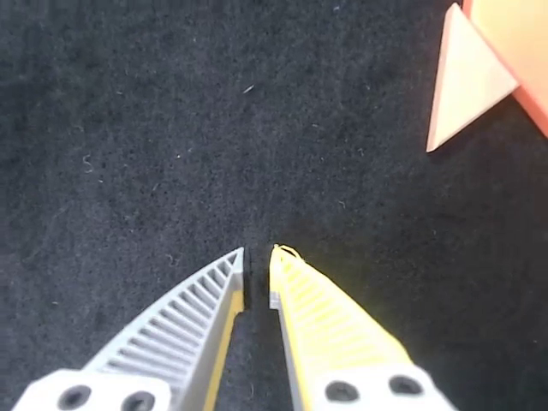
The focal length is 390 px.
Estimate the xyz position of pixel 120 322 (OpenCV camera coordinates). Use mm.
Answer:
(-51, 43, 138)

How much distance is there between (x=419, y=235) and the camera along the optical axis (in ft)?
0.436

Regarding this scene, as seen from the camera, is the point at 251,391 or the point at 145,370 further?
the point at 251,391

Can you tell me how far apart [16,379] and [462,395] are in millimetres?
156

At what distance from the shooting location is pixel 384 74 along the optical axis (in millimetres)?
134

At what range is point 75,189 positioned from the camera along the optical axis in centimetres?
14.0

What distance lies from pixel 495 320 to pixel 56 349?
152mm

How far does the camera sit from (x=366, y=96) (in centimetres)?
13.4

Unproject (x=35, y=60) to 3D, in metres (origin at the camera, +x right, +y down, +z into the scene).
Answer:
(-0.083, -0.051, 0.141)

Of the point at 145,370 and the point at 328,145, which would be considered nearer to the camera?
the point at 145,370

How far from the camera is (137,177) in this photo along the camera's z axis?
5.45 inches

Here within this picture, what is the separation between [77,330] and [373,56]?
14.1cm

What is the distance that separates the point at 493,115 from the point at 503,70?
0.048 feet

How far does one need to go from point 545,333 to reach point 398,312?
0.161 feet

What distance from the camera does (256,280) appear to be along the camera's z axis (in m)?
0.136

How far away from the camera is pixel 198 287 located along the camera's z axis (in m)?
0.110

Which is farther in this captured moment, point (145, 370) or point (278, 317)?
point (278, 317)

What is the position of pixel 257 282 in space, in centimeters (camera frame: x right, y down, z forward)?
(-0.3, 2.9, 13.5)

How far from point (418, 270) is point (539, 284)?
40 millimetres

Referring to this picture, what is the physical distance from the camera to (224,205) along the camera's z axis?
137 mm

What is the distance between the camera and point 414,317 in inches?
5.22
